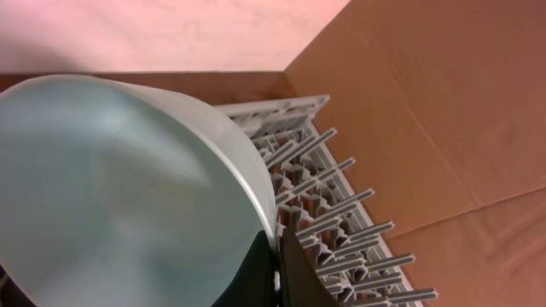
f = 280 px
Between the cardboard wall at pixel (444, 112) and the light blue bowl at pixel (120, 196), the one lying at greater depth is the cardboard wall.
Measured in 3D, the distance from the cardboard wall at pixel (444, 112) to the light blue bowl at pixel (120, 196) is 46.9 centimeters.
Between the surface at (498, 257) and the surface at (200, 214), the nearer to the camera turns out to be the surface at (200, 214).
